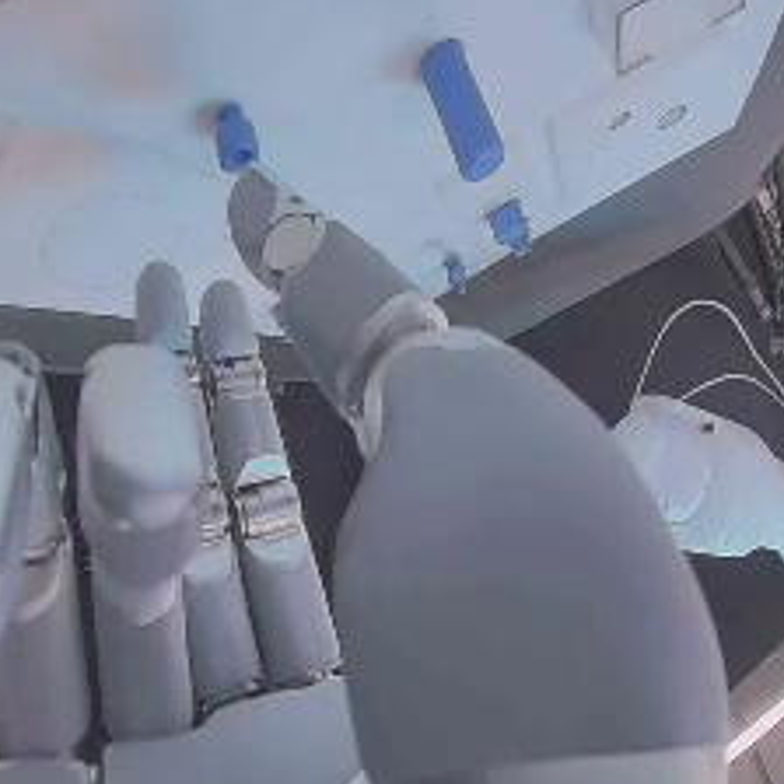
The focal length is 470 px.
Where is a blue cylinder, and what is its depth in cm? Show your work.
Pixel: (460, 106)
Opposite edges: (436, 47), (488, 177)
Size in pixels = sqrt((488 - 436)^2 + (177 - 47)^2) = 140 px
True size ≈ 4.2 cm
Distance = focal length * true size / size in pixels = 470 * 4.2 / 140 = 14.1 cm
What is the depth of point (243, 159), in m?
0.14
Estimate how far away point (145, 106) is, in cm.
12.7
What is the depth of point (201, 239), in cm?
21.5
